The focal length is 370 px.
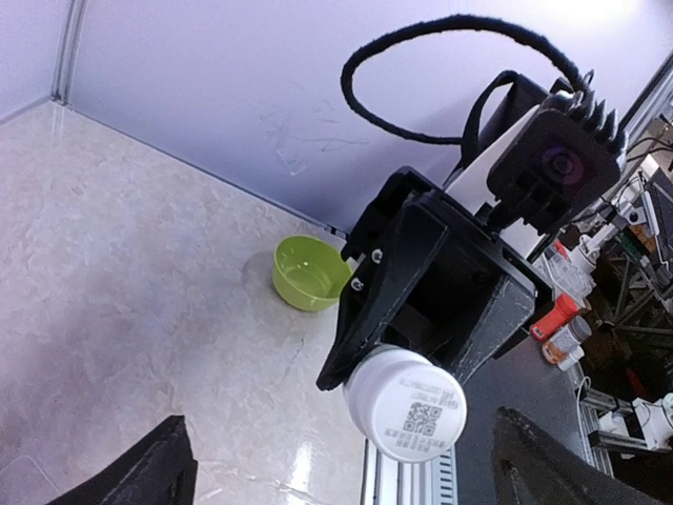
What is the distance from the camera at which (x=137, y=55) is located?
551 millimetres

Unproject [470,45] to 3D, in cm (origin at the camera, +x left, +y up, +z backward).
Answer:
(-21.0, 32.7, -50.0)

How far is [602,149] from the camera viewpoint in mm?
90

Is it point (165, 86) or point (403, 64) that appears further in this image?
point (165, 86)

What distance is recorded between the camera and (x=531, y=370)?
24.59 inches

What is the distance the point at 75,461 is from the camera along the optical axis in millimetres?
224

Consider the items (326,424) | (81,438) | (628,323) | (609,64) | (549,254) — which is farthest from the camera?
(628,323)

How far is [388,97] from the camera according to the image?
0.57 meters

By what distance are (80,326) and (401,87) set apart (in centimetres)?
55.9

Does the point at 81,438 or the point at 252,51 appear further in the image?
the point at 252,51

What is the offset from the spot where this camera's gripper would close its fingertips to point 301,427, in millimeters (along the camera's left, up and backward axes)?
(40, -133, -266)

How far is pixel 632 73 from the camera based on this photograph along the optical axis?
1.513ft

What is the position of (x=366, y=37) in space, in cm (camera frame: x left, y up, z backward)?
(-4.5, 33.7, -51.5)

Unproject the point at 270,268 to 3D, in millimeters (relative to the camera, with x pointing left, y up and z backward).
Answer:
(93, -22, -509)

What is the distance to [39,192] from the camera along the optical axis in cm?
38.7

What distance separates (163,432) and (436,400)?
7.0 cm

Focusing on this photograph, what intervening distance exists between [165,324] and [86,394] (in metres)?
0.12

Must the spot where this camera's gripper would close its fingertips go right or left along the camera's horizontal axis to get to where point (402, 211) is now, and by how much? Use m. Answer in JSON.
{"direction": "right", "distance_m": 0.025}

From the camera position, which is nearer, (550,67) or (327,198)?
(550,67)

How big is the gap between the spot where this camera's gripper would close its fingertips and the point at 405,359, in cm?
2.8

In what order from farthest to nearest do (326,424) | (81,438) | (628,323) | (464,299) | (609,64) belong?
1. (628,323)
2. (609,64)
3. (326,424)
4. (81,438)
5. (464,299)

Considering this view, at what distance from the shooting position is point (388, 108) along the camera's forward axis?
0.58 metres

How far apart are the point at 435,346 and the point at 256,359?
0.28 metres

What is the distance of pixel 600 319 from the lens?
276.5cm

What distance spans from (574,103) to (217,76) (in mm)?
616

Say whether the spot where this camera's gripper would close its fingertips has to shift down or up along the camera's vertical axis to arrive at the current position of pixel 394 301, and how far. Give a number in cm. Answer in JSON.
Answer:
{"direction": "up", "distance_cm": 3.4}

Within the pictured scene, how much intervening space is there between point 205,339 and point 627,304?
4.01 m
